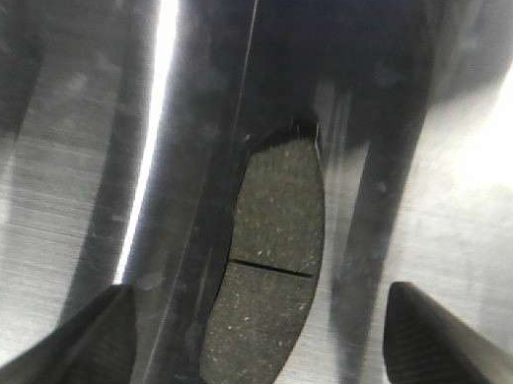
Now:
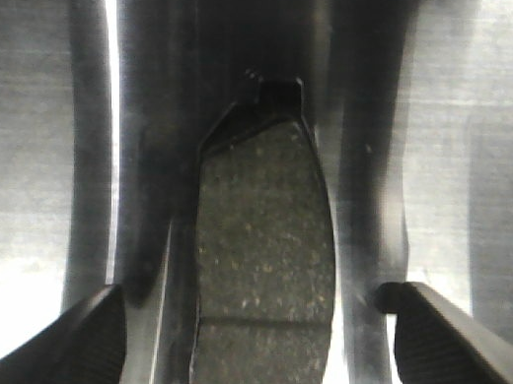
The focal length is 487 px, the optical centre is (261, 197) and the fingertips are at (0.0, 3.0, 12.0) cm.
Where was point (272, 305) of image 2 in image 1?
[278, 256]
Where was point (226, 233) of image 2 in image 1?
[257, 202]
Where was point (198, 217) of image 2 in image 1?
[241, 188]
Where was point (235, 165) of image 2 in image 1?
[270, 159]
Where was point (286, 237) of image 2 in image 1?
[295, 210]
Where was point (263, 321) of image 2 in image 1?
[270, 268]
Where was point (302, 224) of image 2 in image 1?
[306, 202]
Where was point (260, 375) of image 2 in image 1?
[261, 309]
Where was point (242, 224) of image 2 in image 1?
[268, 197]
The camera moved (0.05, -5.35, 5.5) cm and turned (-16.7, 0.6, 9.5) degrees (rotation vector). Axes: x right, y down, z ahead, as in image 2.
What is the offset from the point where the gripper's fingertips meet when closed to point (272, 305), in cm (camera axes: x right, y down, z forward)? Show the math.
Match in image 1: (278, 256)
Lens distortion: small
Corrected for the turn = (278, 256) rotated by (16.7, -0.6, -9.5) degrees = (271, 110)
Parallax in y = 110 - 305 = -195 px
Pixels from centre = 110 - 197 = -87 px
Depth = (focal length * move down - pixels from centre * move ahead) / parallax = (487 * (-5.35) - (-87) * 5.5) / (-195) = (-2605.45 - (-478.5)) / (-195) = -2126.95 / (-195) = 10.9 cm
Right of the camera = (x - centre x) * depth / focal length = (272 - 261) * 10.9 / 487 = 0.2 cm
Down from the camera = (y - centre y) * depth / focal length = (305 - 197) * 10.9 / 487 = 2.4 cm
Offset = (right, down, depth) - fingertips = (0.2, 2.4, 10.9) - (0.0, 3.0, 12.0) = (0.2, -0.6, -1.1) cm
Between the fingers? yes
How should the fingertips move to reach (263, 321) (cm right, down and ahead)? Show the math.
Match in image 1: (270, 268)
Lens distortion: small
Corrected for the turn = (270, 268) rotated by (16.7, -0.6, -9.5) degrees = (265, 124)
Parallax in y = 124 - 321 = -197 px
Pixels from centre = 124 - 197 = -73 px
Depth = (focal length * move down - pixels from centre * move ahead) / parallax = (487 * (-5.35) - (-73) * 5.5) / (-197) = (-2605.45 - (-401.5)) / (-197) = -2203.95 / (-197) = 11.2 cm
Right of the camera = (x - centre x) * depth / focal length = (263 - 261) * 11.2 / 487 = 0.0 cm
Down from the camera = (y - centre y) * depth / focal length = (321 - 197) * 11.2 / 487 = 2.9 cm
Offset = (right, down, depth) - fingertips = (0.0, 2.9, 11.2) - (0.0, 3.0, 12.0) = (0.0, -0.1, -0.8) cm
Between the fingers? yes
